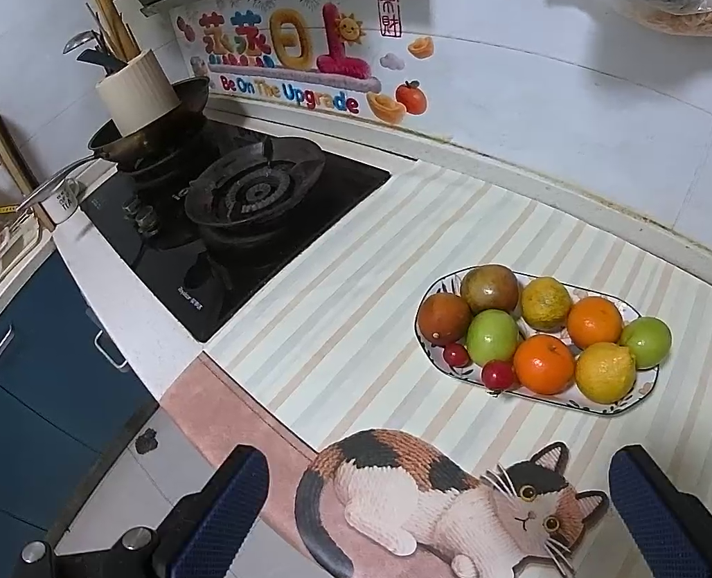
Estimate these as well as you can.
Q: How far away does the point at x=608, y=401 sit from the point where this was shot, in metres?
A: 0.348 m
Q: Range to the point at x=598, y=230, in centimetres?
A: 54.0 cm
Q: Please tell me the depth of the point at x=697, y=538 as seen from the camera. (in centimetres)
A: 5.3 cm
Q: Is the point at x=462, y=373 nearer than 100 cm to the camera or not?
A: Yes
